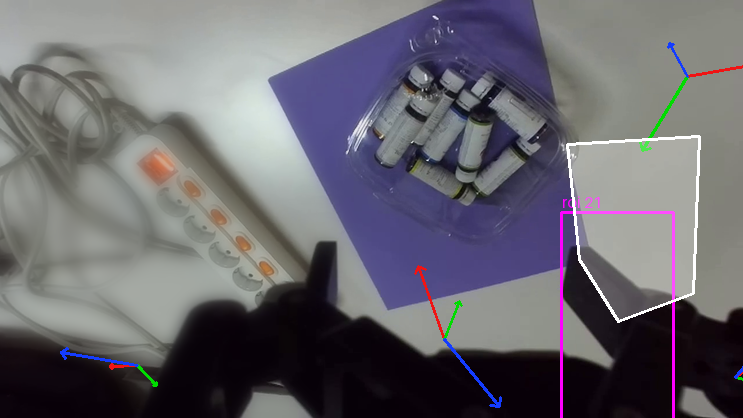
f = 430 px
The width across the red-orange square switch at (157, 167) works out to 3.4 cm.
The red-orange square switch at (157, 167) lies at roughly 46.5 cm from the camera.
